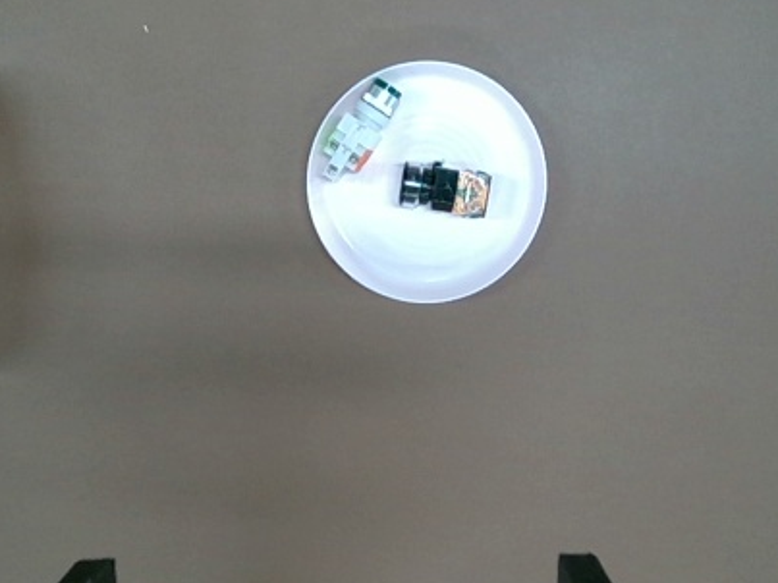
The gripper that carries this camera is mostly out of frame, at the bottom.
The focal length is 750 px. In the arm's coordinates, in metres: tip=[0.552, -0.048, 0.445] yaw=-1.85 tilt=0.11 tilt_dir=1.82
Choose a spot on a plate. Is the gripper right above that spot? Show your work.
Plate: at (414, 255)
Going straight down, the gripper lands at: (420, 278)
Gap right in the image ≈ -0.005 m
Gap up in the image ≈ 0.018 m
Image right, in the arm's axes = (cos(yaw), sin(yaw)) = (cos(-1.85), sin(-1.85)) = (-0.276, -0.961)
Image up, in the arm's axes = (-sin(yaw), cos(yaw)) = (0.961, -0.276)
Move = gap right * image right + gap up * image up = -0.005 * (-0.276, -0.961) + 0.018 * (0.961, -0.276) = (0.019, 0.000) m
Target = tip + move = (0.552, -0.048) + (0.019, 0.000) = (0.571, -0.048) m
Length of the move = sqrt(0.019^2 + 0.000^2) = 0.019 m
Lined up (within 0.02 m)? 0.019 < 0.02, so yes
